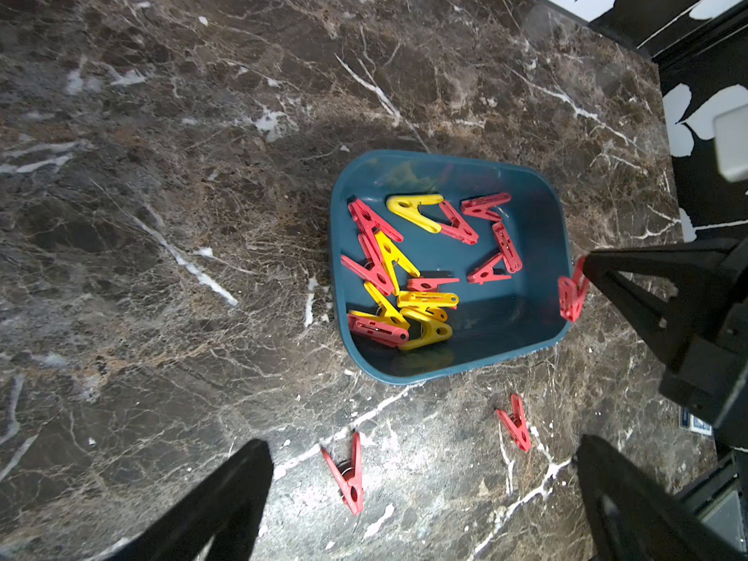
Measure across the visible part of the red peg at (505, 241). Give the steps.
Real span ~ 5.7 cm
Edges: (498, 222), (516, 271)
Span in pixels = sqrt((516 - 498)**2 + (271 - 222)**2) = 52 px
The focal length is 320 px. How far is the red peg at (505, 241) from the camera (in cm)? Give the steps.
Distance from the camera = focal length * real span / span in pixels = 320 * 5.7 / 52 = 35.1 cm
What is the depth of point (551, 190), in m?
0.327
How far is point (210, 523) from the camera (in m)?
0.069
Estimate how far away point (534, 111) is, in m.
0.431
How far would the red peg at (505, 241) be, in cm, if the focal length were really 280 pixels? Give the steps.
Distance from the camera = focal length * real span / span in pixels = 280 * 5.7 / 52 = 30.7 cm
